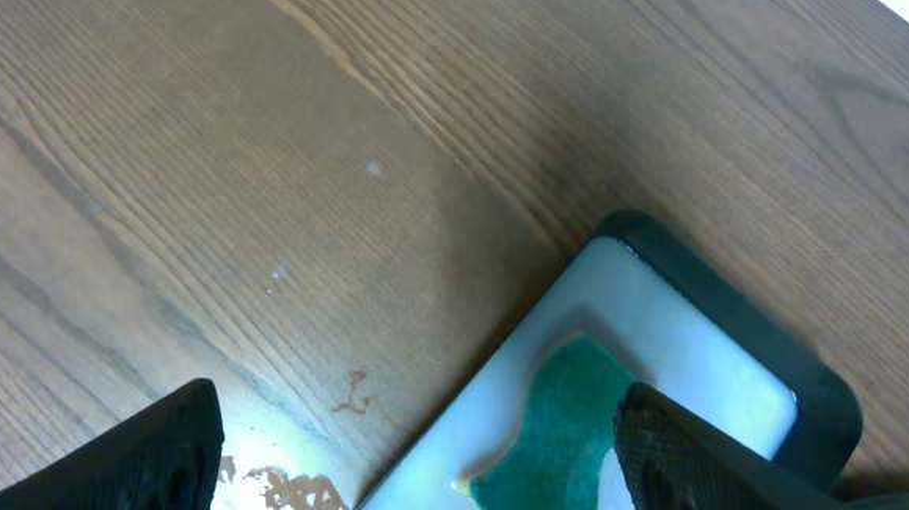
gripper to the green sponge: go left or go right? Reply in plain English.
Hmm, right.

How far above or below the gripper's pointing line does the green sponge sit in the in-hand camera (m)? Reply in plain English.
A correction of 0.170 m down.

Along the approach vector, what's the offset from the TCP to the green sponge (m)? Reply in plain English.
About 0.117 m, forward only.

